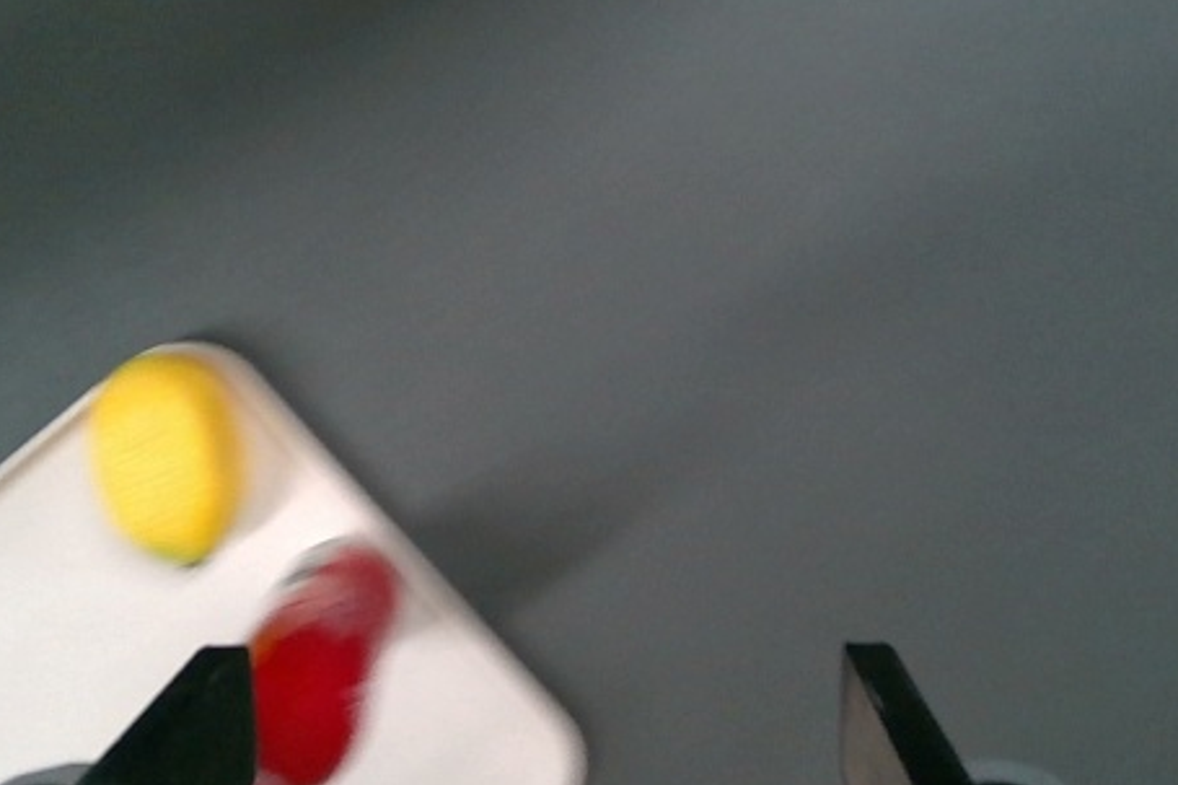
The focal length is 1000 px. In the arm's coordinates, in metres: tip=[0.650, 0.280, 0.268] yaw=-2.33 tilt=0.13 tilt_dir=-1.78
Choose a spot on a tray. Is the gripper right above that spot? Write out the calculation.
Tray: pixel (9, 641)
Where the gripper would land: (511, 407)
Offset right in the image ≈ -0.210 m
Offset up in the image ≈ -0.089 m
Image right, in the arm's axes = (cos(yaw), sin(yaw)) = (cos(-2.33), sin(-2.33)) = (-0.688, -0.725)
Image up, in the arm's axes = (-sin(yaw), cos(yaw)) = (0.725, -0.688)
Move = offset right × image right + offset up × image up = -0.210 × (-0.688, -0.725) + (-0.089) × (0.725, -0.688) = (0.080, 0.213) m
Target = tip + move = (0.650, 0.280) + (0.080, 0.213) = (0.730, 0.493) m
Distance to move = √(0.080² + 0.213²) = 0.228 m
Lined up (within 0.02 m)? 0.228 ≥ 0.02, so no
